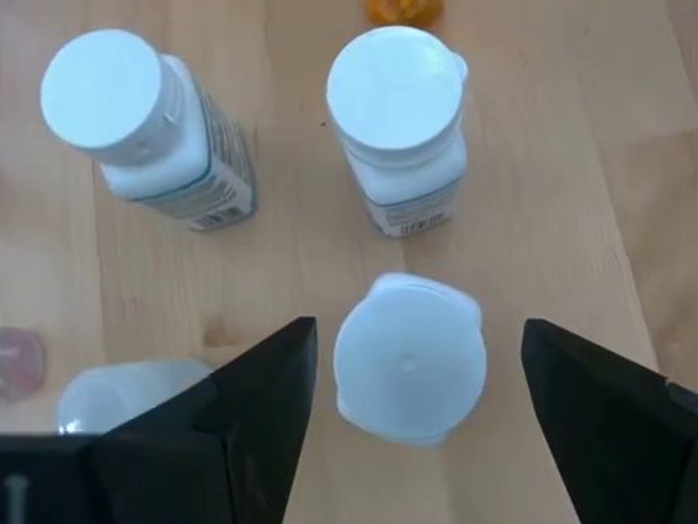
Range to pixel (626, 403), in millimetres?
around 68 mm
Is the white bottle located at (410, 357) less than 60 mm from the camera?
no
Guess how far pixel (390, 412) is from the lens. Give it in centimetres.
around 11.6 cm
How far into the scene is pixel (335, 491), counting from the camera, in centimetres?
around 19.4 cm
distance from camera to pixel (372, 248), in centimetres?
around 21.0 cm
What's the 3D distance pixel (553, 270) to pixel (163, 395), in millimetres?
around 160 mm
